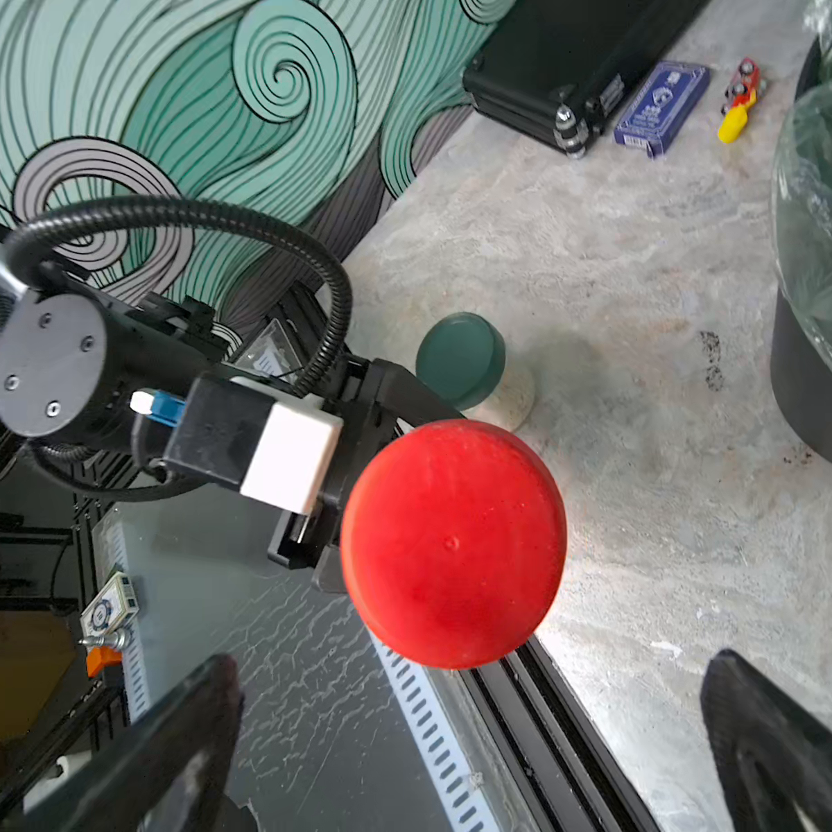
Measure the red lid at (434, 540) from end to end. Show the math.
Actual size ≈ 6.1 cm
Edges: (343, 522), (562, 565)
Size in pixels = √((562 - 343)² + (565 - 522)²) = 223 px
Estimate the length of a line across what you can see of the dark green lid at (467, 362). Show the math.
Actual size ≈ 8.2 cm
Edges: (429, 330), (496, 386)
Size in pixels = √((496 - 429)² + (386 - 330)²) = 87 px
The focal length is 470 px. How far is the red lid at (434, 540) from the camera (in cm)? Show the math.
Distance from the camera = focal length · actual size / size in pixels = 470 · 6.1 / 223 = 12.9 cm
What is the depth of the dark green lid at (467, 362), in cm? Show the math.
Distance from the camera = focal length · actual size / size in pixels = 470 · 8.2 / 87 = 44.3 cm
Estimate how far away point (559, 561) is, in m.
0.129
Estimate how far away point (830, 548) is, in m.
0.345
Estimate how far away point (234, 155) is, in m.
0.582
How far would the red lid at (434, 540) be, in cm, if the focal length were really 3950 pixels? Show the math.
Distance from the camera = focal length · actual size / size in pixels = 3950 · 6.1 / 223 = 108.0 cm
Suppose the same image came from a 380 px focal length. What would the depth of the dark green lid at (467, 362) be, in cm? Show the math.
Distance from the camera = focal length · actual size / size in pixels = 380 · 8.2 / 87 = 35.8 cm
